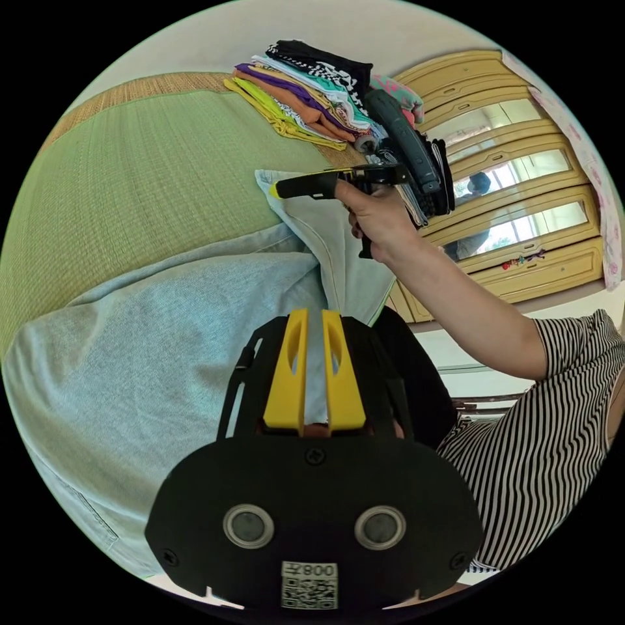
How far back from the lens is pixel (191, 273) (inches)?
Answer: 7.0
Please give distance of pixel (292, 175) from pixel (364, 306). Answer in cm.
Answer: 34.1
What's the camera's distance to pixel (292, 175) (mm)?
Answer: 338
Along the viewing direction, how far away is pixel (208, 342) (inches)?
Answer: 7.5
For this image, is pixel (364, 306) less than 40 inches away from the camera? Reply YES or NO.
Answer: YES
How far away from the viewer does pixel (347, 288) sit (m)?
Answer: 0.375
